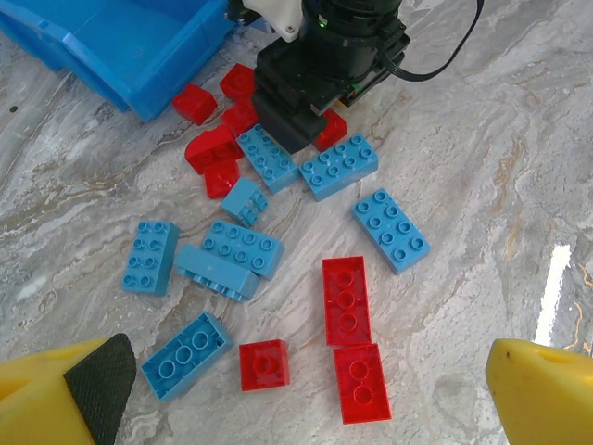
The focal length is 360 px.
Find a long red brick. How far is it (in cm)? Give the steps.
Position in the image: (347, 298)
Edge pixels: (342, 258), (349, 345)
Size in pixels = √((349 - 342)² + (345 - 258)²) = 87 px
Real size ≈ 6.4 cm
Depth = focal length × real size / size in pixels = 360 × 6.4 / 87 = 26.5 cm
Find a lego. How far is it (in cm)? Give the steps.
Position in the image: (243, 245)
Edge pixels: (208, 231), (278, 262)
Size in pixels = √((278 - 208)² + (262 - 231)²) = 77 px
Real size ≈ 6.7 cm
Depth = focal length × real size / size in pixels = 360 × 6.7 / 77 = 31.3 cm
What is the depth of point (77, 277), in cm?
33.9
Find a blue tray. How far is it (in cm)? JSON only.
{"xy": [140, 56], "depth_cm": 43.6}
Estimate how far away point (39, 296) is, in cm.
33.8
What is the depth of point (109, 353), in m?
0.085
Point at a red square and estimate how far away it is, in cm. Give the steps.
Position in the image: (264, 364)
Edge pixels: (240, 368), (287, 362)
Size in pixels = √((287 - 240)² + (368 - 362)²) = 47 px
Real size ≈ 3.4 cm
Depth = focal length × real size / size in pixels = 360 × 3.4 / 47 = 26.0 cm
